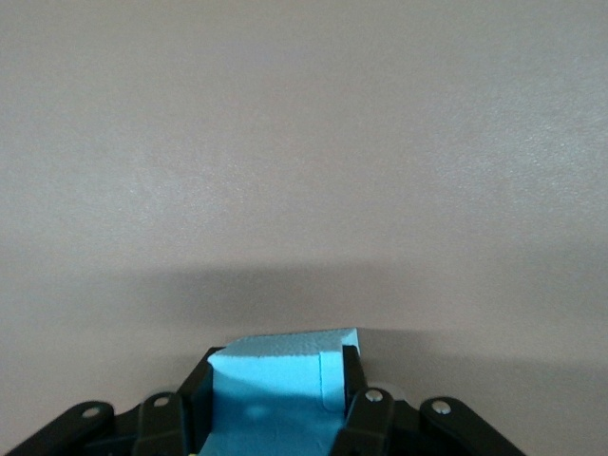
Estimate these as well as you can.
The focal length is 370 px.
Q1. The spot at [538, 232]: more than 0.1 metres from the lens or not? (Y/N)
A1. Y

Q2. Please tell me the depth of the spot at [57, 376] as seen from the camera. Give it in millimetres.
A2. 223 millimetres

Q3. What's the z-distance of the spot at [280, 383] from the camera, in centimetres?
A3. 12 centimetres

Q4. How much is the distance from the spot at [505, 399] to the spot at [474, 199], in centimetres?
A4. 9 centimetres

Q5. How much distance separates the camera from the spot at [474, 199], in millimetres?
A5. 165 millimetres

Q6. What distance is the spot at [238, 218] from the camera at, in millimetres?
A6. 192 millimetres

